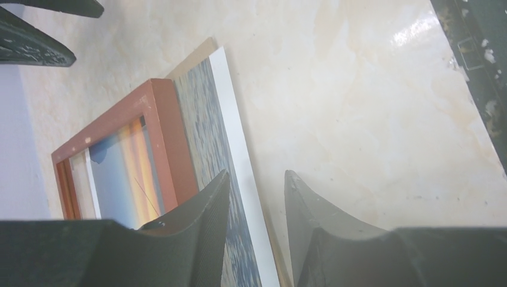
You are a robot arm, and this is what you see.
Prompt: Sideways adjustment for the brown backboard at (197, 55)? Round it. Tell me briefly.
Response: Roughly 5 cm to the left.

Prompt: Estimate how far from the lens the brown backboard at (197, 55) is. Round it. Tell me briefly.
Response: Close to 19 cm.

